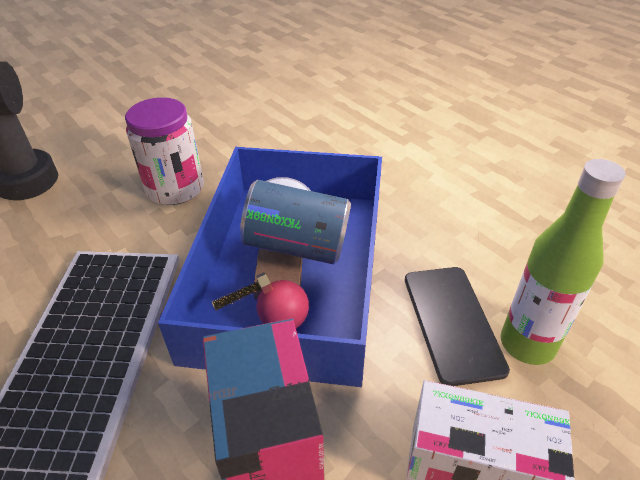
Report the depth difference of the bottle seen at (561, 268) with respect to the box seen at (262, 405). Spell it out.
Answer: Twelve centimetres
How far back from the lens is the ball seen at (283, 303)? Spell it out.
Answer: Fifty-five centimetres
How far would I have to move to get from the box seen at (262, 405) to the ball seen at (283, 303) in a straight line? Spell it out.
Answer: Twenty-two centimetres
